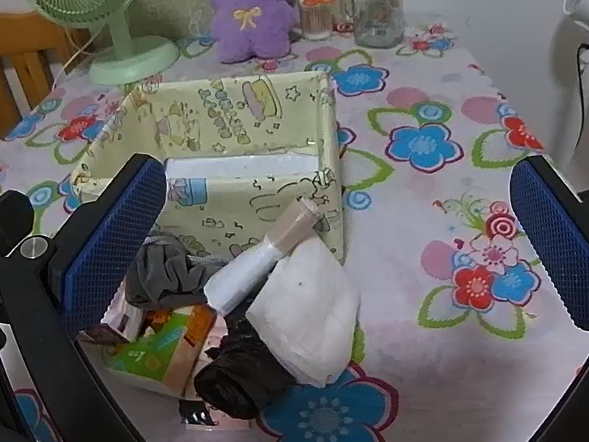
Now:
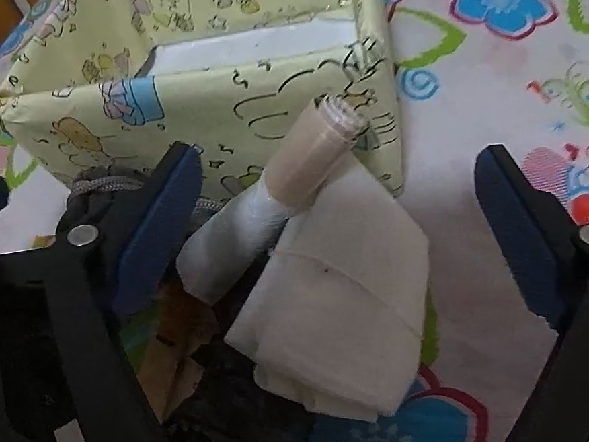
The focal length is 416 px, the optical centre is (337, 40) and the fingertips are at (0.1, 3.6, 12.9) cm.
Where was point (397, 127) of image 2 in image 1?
[341, 220]
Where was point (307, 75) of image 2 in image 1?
[293, 185]
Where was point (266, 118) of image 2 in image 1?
[267, 207]
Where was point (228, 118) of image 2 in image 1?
[244, 206]
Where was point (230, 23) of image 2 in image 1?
[228, 149]
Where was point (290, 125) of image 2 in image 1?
[280, 212]
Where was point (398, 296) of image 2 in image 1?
[340, 311]
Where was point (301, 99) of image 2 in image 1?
[288, 198]
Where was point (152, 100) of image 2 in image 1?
[202, 192]
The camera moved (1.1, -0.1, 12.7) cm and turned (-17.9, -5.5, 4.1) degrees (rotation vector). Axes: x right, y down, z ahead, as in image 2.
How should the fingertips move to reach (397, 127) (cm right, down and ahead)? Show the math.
Match in image 1: (341, 220)
Lens distortion: too large to triangulate
Depth ≈ 15.9 cm
Right of the camera = (x - centre x) * depth / focal length = (397 - 337) * 15.9 / 416 = 2.3 cm
Down from the camera = (y - centre y) * depth / focal length = (127 - 40) * 15.9 / 416 = 3.3 cm
Offset = (right, down, depth) - fingertips = (2.3, 3.3, 15.9) - (0.1, 3.6, 12.9) = (2.2, -0.3, 3.0) cm
Between the fingers? no
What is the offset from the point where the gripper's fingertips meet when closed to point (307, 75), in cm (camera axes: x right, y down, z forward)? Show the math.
Match in image 1: (293, 185)
Lens distortion: small
Corrected for the turn = (293, 185) rotated by (17.9, 5.5, -4.1) degrees = (340, 50)
Shift in x = 340 - 307 = 33 px
Pixels from centre = 340 - 337 = 3 px
Depth = (focal length * move right - pixels from centre * move ahead) / shift = (416 * 1.1 - 3 * 12.7) / 33 = (457.6 - 38.1) / 33 = 419.5 / 33 = 12.7 cm
Right of the camera = (x - centre x) * depth / focal length = (307 - 337) * 12.7 / 416 = -0.9 cm
Down from the camera = (y - centre y) * depth / focal length = (75 - 40) * 12.7 / 416 = 1.1 cm
Offset = (right, down, depth) - fingertips = (-0.9, 1.1, 12.7) - (0.1, 3.6, 12.9) = (-1.0, -2.5, -0.2) cm
Between the fingers? no
